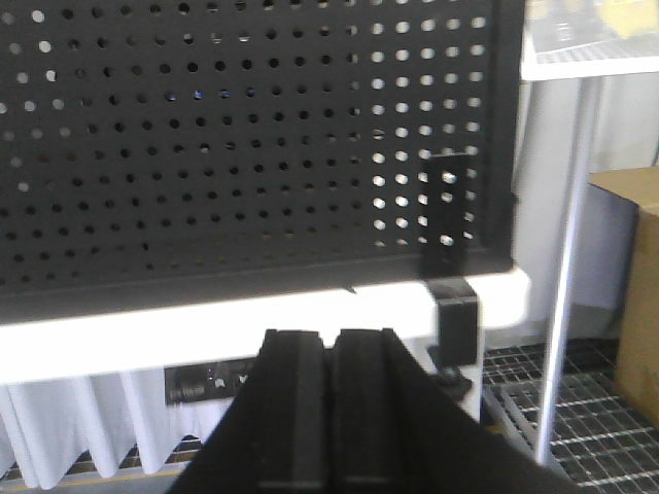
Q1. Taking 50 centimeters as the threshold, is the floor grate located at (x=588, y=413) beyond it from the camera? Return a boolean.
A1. True

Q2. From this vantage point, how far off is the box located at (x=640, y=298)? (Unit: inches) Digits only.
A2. 41.1

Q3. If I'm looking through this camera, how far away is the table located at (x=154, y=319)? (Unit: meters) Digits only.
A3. 0.350

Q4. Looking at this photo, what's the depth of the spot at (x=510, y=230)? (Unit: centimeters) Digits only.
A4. 36.0

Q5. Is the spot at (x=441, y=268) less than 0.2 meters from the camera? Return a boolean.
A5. False

